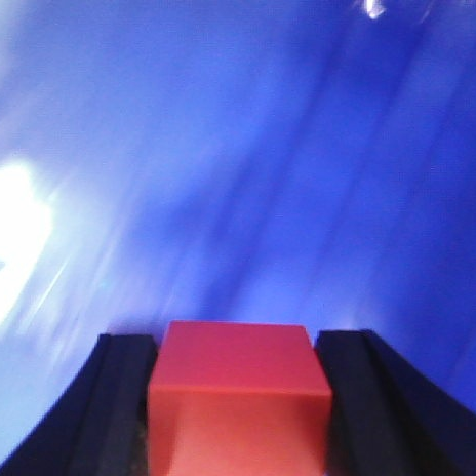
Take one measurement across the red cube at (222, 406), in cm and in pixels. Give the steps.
Real size ≈ 3.2 cm
Endpoints: (148, 406), (331, 406)
Size in the image = 331 - 148 = 183 px
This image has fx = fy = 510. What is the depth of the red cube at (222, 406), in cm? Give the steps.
Depth = focal length · real size / size in the image = 510 · 3.2 / 183 = 8.9 cm
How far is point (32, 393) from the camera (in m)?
0.243
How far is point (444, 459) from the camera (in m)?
0.068
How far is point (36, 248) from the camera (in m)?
0.236
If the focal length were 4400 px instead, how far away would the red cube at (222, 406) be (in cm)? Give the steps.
Depth = focal length · real size / size in the image = 4400 · 3.2 / 183 = 76.9 cm
